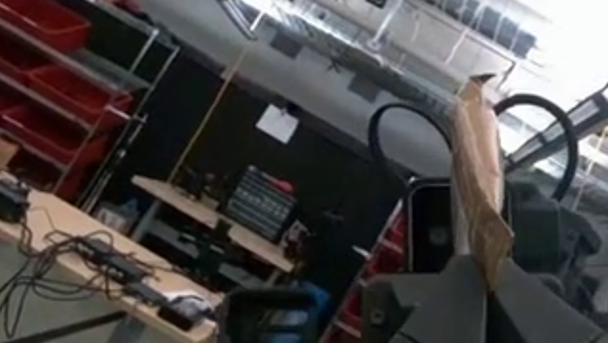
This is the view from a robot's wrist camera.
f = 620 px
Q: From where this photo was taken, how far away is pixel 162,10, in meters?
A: 5.096
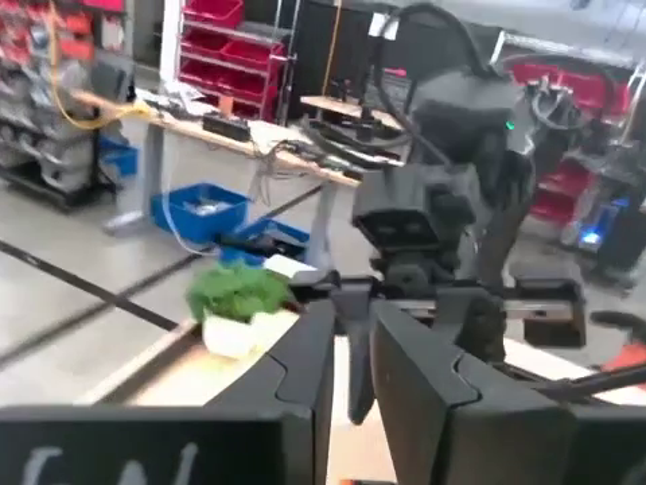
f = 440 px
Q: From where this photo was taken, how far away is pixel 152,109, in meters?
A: 2.265
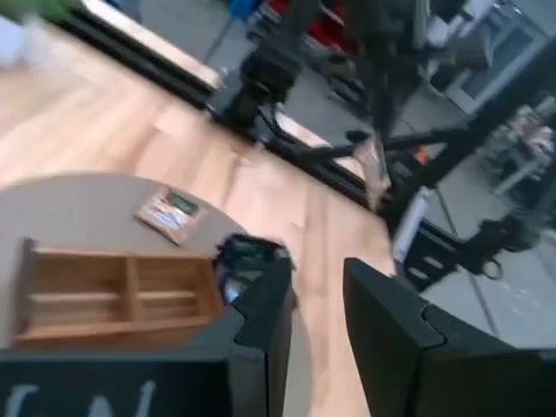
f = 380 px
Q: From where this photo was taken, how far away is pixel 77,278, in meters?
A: 0.322
